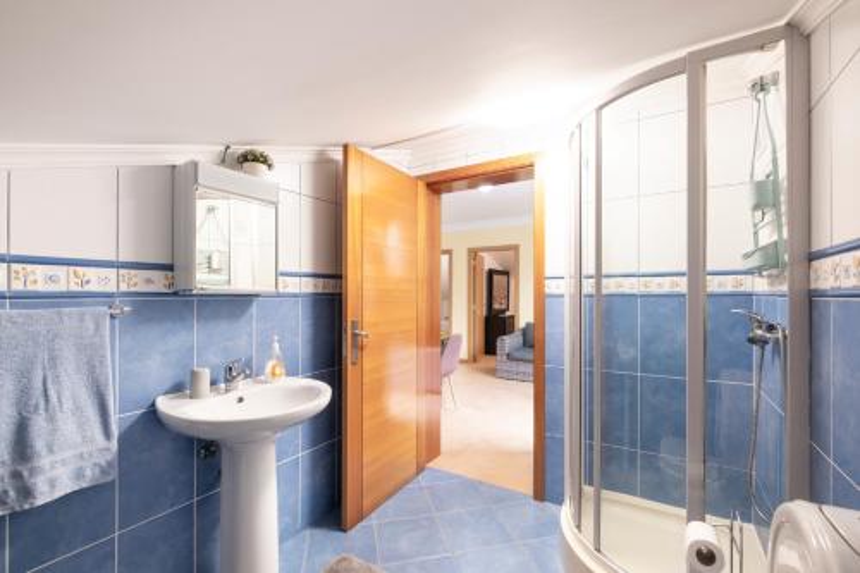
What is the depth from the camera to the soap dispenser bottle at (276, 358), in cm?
163.8
